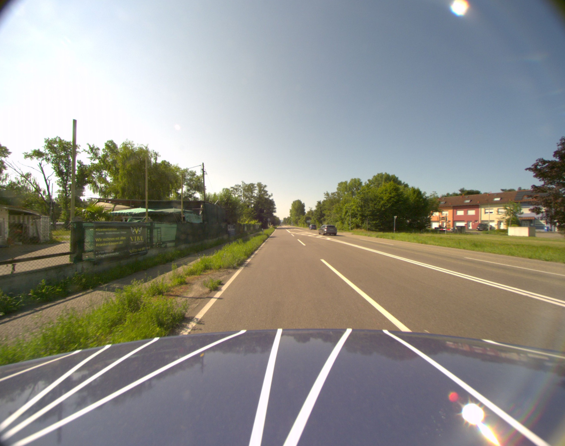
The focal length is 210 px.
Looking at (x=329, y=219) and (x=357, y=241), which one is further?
(x=329, y=219)

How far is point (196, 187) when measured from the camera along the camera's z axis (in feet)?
208

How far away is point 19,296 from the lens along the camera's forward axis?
4.47 m

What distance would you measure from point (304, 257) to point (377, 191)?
36.5 metres

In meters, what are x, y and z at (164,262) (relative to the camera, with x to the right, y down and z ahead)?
(-5.39, 1.81, 9.26)

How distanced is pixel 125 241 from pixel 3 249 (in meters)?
15.9

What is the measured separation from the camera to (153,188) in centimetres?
2515

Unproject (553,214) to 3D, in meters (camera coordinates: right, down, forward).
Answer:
(29.12, -0.94, 22.41)

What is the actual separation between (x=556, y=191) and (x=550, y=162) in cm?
329

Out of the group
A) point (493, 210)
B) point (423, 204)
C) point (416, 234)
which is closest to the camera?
point (416, 234)

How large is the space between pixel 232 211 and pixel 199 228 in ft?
38.6

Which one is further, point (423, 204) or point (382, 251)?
point (423, 204)

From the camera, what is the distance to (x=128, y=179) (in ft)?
71.8

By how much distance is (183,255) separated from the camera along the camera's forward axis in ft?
36.6

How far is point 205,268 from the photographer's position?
285 inches

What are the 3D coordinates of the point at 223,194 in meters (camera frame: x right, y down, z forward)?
(-7.61, -3.64, 26.15)

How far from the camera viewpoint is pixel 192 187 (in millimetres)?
67521

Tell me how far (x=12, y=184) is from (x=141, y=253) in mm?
69013

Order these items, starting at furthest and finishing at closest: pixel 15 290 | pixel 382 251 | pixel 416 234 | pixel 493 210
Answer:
pixel 493 210
pixel 416 234
pixel 382 251
pixel 15 290

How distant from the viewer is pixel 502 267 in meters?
7.62

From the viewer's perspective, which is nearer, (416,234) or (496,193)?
(416,234)

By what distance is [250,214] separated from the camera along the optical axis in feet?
206

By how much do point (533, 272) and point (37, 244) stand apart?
107ft
